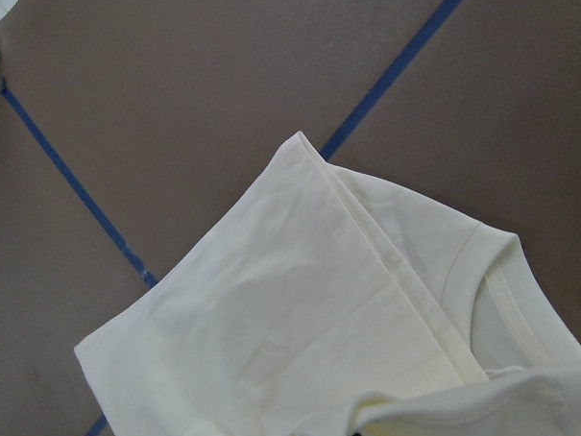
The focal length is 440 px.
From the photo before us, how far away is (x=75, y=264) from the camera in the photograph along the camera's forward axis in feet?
1.45

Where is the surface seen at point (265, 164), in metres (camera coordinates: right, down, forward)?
(-0.020, -0.042, 0.354)

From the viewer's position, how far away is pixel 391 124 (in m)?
0.31

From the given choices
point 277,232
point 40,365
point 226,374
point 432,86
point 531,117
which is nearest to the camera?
point 531,117

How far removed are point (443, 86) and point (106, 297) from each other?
34.4 centimetres

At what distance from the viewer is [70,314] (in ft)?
1.45

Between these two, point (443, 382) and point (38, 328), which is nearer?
point (443, 382)

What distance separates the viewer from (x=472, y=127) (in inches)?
11.40

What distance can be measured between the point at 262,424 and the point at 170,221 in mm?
185

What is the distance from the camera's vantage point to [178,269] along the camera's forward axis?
38.2 cm

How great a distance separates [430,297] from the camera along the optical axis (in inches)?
11.57

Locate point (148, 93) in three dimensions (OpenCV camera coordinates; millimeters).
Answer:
(-131, -115, 412)

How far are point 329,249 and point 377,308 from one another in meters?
0.05

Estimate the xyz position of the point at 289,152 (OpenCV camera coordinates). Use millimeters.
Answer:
(-1, -49, 328)

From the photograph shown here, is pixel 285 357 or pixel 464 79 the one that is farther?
pixel 285 357

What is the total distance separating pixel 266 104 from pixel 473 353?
0.776ft

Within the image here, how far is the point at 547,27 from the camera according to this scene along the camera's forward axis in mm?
273

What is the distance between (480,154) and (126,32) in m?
0.34

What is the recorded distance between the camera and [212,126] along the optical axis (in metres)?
0.38

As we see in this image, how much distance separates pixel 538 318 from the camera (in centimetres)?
26.8

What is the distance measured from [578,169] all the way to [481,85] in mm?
79

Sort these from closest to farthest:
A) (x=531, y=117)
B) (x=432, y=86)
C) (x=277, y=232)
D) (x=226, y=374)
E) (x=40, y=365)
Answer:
(x=531, y=117)
(x=432, y=86)
(x=277, y=232)
(x=226, y=374)
(x=40, y=365)

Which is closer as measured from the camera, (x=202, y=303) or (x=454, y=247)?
(x=454, y=247)
